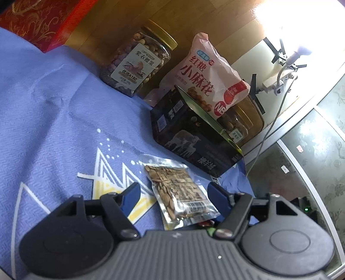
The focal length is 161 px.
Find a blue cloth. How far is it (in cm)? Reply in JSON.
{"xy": [53, 120], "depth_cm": 12.0}
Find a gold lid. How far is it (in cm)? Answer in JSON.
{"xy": [160, 34], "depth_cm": 25.2}
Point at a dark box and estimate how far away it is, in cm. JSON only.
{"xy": [194, 133], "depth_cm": 28.6}
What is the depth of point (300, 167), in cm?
54.0
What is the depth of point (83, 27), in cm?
24.1
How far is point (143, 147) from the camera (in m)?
0.234
